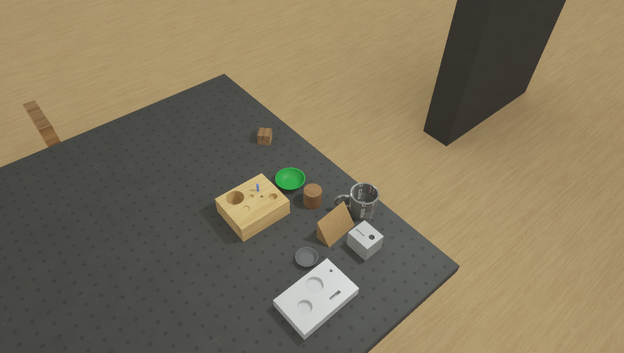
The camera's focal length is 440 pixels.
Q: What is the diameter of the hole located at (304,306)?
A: 0.033 m.
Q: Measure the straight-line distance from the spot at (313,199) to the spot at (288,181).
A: 0.122 m.
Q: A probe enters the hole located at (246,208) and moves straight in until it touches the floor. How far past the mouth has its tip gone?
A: 0.004 m.
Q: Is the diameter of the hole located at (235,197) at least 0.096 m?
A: Nope.
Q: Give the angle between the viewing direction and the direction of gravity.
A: 43 deg.
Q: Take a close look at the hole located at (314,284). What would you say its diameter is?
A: 0.040 m.
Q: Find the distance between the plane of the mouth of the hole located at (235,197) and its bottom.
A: 0.037 m.
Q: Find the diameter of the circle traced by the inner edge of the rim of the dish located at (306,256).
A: 0.049 m.
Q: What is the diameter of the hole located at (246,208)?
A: 0.020 m.
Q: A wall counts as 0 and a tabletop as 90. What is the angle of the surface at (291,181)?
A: 89 deg.
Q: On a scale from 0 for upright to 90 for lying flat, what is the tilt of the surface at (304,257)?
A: 89 deg.
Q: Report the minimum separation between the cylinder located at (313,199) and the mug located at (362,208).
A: 0.035 m.
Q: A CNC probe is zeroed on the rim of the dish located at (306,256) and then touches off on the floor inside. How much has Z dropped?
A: 0.009 m.
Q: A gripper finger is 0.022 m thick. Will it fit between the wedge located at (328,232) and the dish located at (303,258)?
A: Yep.
